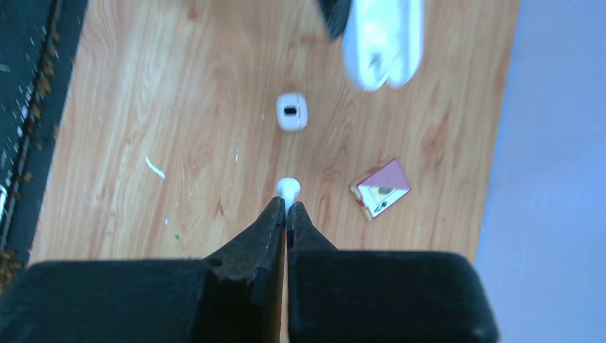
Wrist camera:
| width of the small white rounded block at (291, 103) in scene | 43 mm. |
